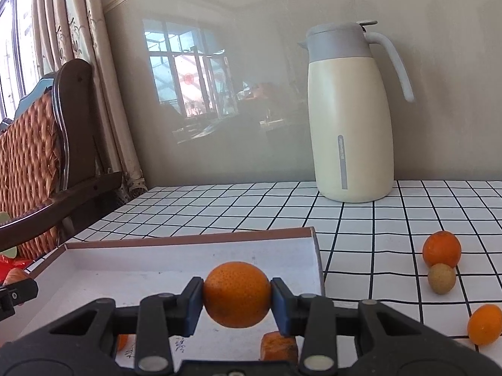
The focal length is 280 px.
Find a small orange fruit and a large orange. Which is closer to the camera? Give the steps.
Small orange fruit: at (441, 247), depth ≈ 21.0 cm
Large orange: at (236, 290), depth ≈ 11.9 cm
Compare the depths: 11.9 < 21.0
Closer to the camera: large orange
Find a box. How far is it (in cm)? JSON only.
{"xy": [127, 271], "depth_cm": 33.3}
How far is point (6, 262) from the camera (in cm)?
65.9
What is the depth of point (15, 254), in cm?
75.3
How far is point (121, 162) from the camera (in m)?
0.71
